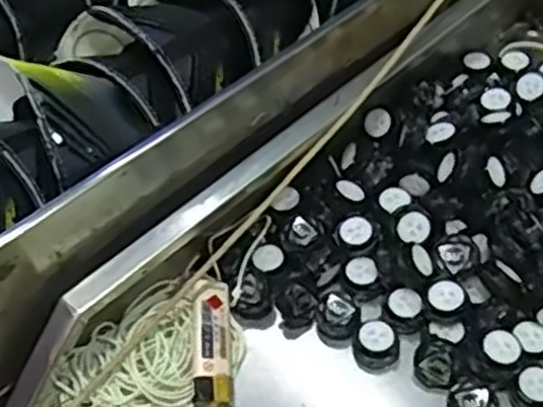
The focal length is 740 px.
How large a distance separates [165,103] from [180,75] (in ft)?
0.065

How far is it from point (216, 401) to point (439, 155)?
21.0cm

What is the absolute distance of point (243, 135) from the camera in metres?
0.459

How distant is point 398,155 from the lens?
1.592ft

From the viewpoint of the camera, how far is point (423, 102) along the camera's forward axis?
534 mm

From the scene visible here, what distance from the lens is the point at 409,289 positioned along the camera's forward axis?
0.454 meters

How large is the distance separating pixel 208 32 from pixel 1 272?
0.645ft

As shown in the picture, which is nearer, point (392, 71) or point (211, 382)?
point (211, 382)

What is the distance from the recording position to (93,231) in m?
0.421

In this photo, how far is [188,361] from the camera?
432 millimetres

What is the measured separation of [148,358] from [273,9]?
0.834 ft

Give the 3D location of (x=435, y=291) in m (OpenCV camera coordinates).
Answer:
(0.096, 0.052, 0.434)

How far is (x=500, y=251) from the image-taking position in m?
0.445

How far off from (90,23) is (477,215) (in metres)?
0.283

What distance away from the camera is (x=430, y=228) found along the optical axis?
459mm

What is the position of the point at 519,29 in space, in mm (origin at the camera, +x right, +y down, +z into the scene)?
(201, -141, 606)

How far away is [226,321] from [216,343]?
2.1 centimetres

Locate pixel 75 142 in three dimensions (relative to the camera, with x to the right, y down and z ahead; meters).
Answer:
(-0.114, -0.035, 0.427)

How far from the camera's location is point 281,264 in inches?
18.53

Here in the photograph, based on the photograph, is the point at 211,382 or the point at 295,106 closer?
the point at 211,382

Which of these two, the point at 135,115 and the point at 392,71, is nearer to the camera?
the point at 135,115
